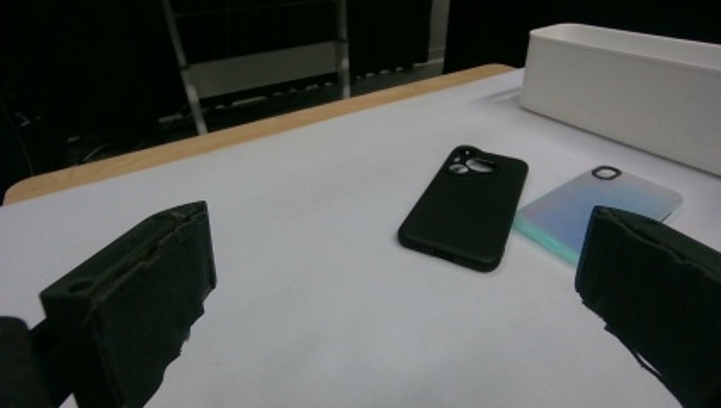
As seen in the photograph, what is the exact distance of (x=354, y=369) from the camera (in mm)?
202

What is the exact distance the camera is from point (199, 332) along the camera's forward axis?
0.222 metres

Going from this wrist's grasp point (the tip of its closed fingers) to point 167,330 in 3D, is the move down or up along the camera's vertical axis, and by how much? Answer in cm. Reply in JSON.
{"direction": "down", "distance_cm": 1.7}

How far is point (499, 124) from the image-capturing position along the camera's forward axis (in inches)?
18.04

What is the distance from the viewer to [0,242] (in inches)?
11.46

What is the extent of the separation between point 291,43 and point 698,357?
216.6 cm

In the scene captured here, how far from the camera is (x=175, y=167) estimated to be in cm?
38.7

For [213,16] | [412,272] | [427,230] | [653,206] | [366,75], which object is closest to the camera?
[412,272]

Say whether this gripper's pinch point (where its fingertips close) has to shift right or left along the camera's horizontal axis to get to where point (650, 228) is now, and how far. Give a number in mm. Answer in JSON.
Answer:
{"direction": "right", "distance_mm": 49}

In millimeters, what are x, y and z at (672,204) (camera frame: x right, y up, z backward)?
(268, 0, -314)

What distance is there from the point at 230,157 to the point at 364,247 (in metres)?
0.207

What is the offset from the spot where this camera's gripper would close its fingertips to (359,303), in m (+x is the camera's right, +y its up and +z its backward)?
(-0.010, -0.057, -0.125)

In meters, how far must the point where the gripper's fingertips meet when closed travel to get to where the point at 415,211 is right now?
0.191

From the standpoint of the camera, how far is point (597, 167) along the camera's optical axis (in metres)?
0.360

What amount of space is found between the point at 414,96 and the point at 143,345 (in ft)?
1.909

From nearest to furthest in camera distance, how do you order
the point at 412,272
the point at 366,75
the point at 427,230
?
the point at 412,272, the point at 427,230, the point at 366,75

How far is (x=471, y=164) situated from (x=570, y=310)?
0.174m

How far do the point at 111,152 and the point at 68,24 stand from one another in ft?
1.816

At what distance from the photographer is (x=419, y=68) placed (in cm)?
275.1

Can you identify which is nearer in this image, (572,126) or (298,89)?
(572,126)

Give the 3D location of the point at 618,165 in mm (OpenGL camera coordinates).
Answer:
(264, 40, -376)

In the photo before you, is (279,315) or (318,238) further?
(318,238)

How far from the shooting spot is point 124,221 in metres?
0.311

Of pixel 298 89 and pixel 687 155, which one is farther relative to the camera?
pixel 298 89

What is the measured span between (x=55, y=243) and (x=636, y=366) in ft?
1.335

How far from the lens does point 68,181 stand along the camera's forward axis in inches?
15.68

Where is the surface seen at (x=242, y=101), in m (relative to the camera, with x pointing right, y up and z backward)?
(-0.692, 0.605, -2.157)
